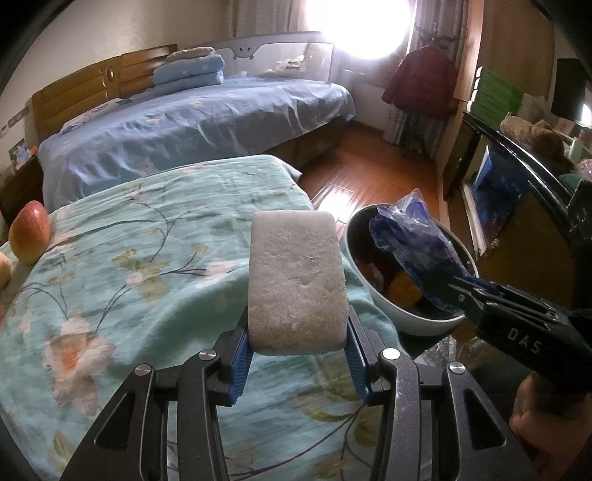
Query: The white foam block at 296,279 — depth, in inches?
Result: 3.9 in
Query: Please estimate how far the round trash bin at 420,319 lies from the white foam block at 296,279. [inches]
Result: 6.0 in
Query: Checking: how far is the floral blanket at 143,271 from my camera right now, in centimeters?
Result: 18.2 cm
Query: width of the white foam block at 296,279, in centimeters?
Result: 4.4 cm
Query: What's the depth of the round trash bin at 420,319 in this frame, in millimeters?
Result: 187 mm
